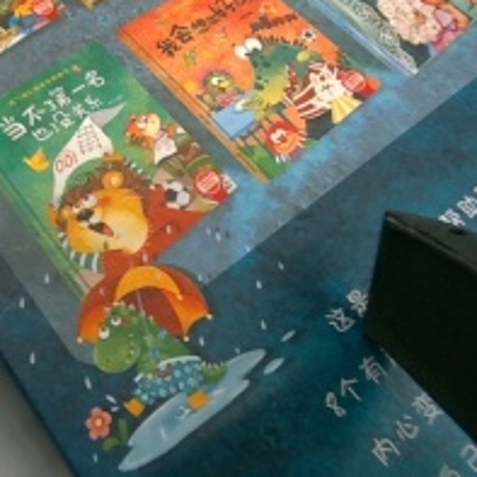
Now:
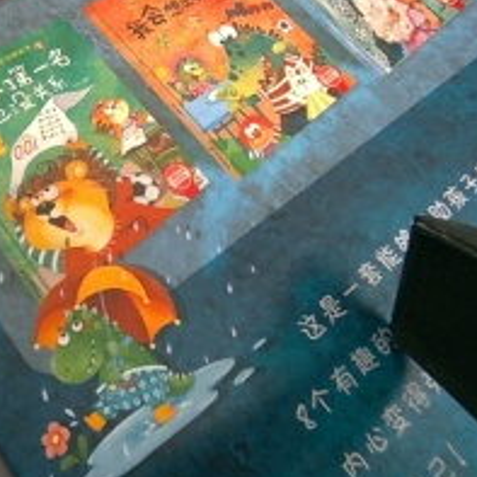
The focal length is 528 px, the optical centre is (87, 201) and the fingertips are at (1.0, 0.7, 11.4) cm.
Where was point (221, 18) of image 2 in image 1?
[246, 32]
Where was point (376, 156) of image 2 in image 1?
[403, 155]
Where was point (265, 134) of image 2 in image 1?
[290, 139]
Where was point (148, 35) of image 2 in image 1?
[177, 52]
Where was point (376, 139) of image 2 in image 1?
[402, 138]
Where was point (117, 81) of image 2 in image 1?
[148, 96]
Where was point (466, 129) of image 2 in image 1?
out of view
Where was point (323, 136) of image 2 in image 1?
[348, 138]
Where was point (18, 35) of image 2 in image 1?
[57, 60]
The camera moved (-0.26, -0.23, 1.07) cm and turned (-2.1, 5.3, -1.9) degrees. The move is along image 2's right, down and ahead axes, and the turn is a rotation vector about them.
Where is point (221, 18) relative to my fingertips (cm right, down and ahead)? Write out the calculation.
Same point in image 1: (246, 32)
Lens distortion: small
With the camera's turn undone = (246, 32) rotated by (2.1, -5.3, 1.9) degrees = (201, 19)
Disparity in x = 201 − 221 = -20 px
Pixels from centre = 201 − 87 = 114 px
Depth = (focal length × move right − pixels from centre × move ahead) ÷ disparity = (528 × (-0.26) − 114 × 1.07) ÷ (-20) = (-137.28 − 121.98) ÷ (-20) = -259.26 ÷ (-20) = 13.0 cm
Right of the camera = (x − centre x) × depth ÷ focal length = (221 − 87) × 13.0 ÷ 528 = 3.3 cm
Down from the camera = (y − centre y) × depth ÷ focal length = (18 − 201) × 13.0 ÷ 528 = -4.5 cm
From the fingertips = (right, down, depth) − fingertips = (3.3, -4.5, 13.0) − (1.0, 0.7, 11.4) = (2.3, -5.2, 1.6) cm
Between the fingers? no
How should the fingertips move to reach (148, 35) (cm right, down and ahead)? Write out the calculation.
Same point in image 1: (177, 52)
Lens distortion: small
With the camera's turn undone = (177, 52) rotated by (2.1, -5.3, 1.9) degrees = (133, 35)
Disparity in x = 133 − 148 = -15 px
Pixels from centre = 133 − 87 = 46 px
Depth = (focal length × move right − pixels from centre × move ahead) ÷ disparity = (528 × (-0.26) − 46 × 1.07) ÷ (-15) = (-137.28 − 49.22) ÷ (-15) = -186.5 ÷ (-15) = 12.4 cm
Right of the camera = (x − centre x) × depth ÷ focal length = (148 − 87) × 12.4 ÷ 528 = 1.4 cm
Down from the camera = (y − centre y) × depth ÷ focal length = (35 − 201) × 12.4 ÷ 528 = -3.9 cm
From the fingertips = (right, down, depth) − fingertips = (1.4, -3.9, 12.4) − (1.0, 0.7, 11.4) = (0.4, -4.6, 1.0) cm
Between the fingers? no
